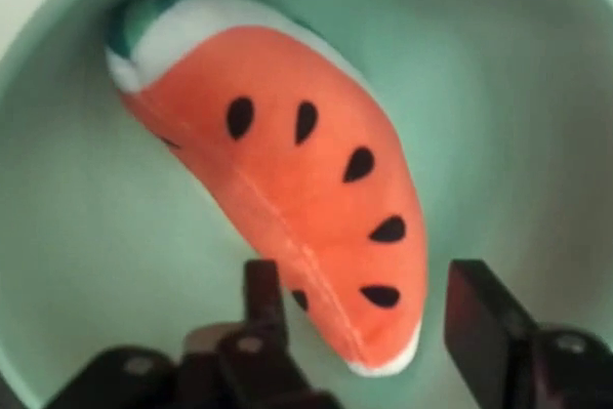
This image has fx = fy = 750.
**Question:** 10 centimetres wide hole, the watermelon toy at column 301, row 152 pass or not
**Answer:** Yes

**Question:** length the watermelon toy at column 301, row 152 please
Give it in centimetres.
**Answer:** 10.4 centimetres

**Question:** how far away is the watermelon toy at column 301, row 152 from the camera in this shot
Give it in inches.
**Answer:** 7.6 inches

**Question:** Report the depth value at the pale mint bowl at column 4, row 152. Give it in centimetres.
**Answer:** 16.8 centimetres

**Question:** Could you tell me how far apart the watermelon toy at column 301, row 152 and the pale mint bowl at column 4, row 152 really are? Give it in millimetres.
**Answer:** 74 millimetres

